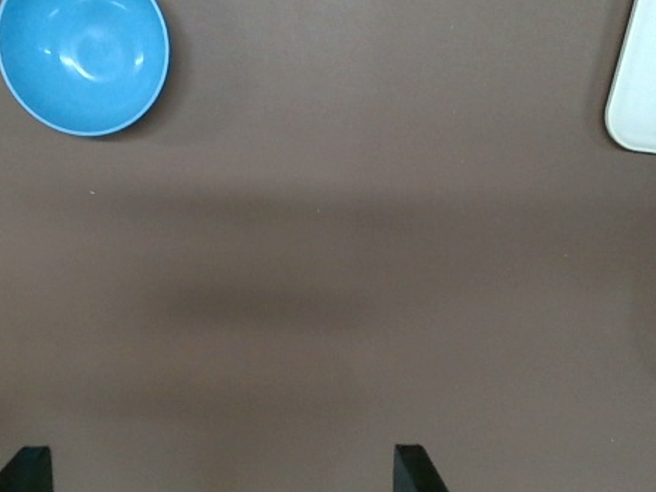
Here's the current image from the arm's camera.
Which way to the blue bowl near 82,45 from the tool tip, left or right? left
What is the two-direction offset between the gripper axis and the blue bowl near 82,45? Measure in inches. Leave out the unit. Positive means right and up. (-5.4, 7.7)
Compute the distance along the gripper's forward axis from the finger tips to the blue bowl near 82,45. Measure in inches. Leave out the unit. 13.0
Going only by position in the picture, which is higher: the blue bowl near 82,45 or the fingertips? the blue bowl near 82,45
